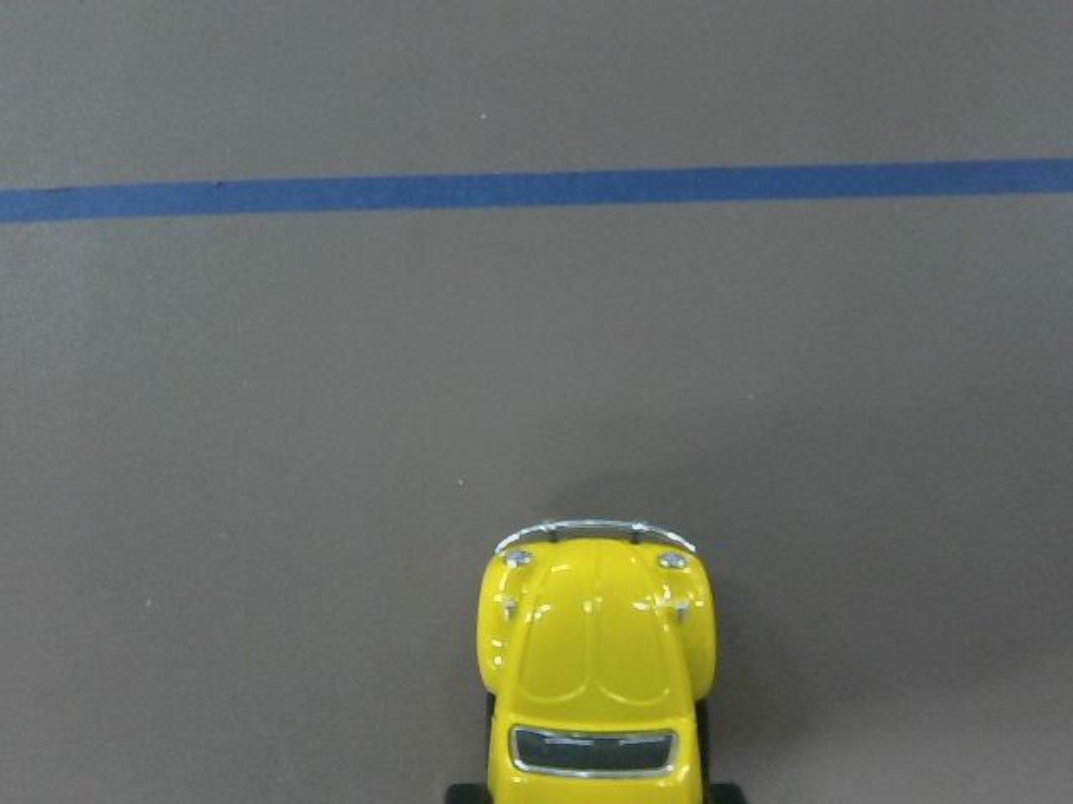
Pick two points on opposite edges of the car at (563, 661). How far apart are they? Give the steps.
Real span ≈ 4.5 cm
Edge pixels: (476, 661), (716, 661)
Span in the image = 716 - 476 = 240 px
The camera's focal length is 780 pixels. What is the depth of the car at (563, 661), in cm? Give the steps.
Distance from the camera = focal length · real span / span in the image = 780 · 4.5 / 240 = 14.6 cm
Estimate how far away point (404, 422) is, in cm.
19.6
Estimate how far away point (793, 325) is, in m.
0.20
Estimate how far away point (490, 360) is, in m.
0.20
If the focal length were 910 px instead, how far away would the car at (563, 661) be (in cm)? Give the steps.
Distance from the camera = focal length · real span / span in the image = 910 · 4.5 / 240 = 17.1 cm
